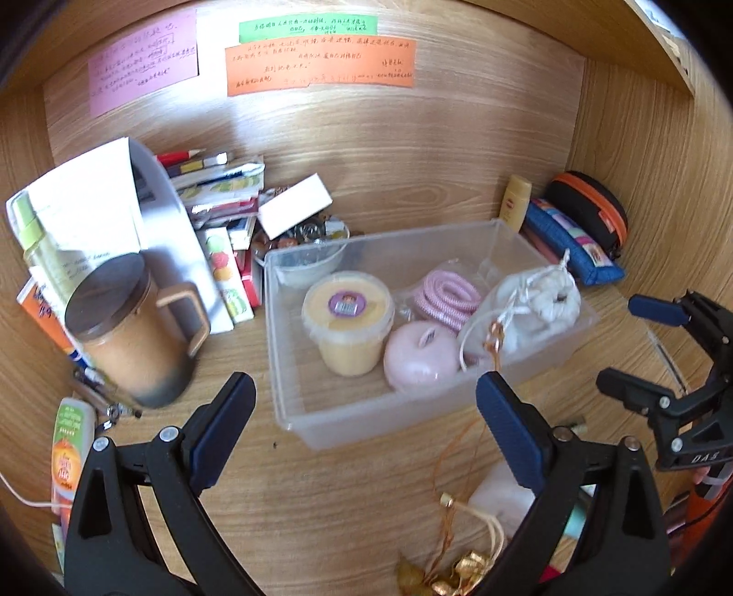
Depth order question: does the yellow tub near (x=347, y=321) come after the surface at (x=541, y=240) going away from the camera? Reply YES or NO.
NO
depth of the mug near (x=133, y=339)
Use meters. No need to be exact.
That's 0.15 meters.
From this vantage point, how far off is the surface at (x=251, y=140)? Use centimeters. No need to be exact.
About 26 centimeters from the camera.
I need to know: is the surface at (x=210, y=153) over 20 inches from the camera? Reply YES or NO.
NO
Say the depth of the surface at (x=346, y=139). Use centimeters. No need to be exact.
I'd say 29 centimeters.
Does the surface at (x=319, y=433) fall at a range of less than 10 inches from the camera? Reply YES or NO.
YES
